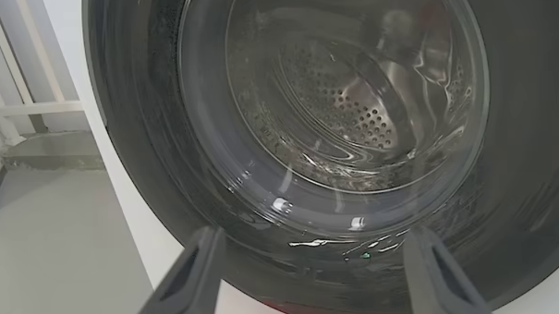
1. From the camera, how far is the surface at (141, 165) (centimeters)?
49.1cm.
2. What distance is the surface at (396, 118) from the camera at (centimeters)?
41.6cm.
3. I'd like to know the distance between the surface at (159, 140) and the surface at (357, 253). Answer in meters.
0.232m.
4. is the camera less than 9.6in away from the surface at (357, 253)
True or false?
False.
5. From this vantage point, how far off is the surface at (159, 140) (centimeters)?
47.9cm.
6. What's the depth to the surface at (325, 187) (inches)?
18.5in.
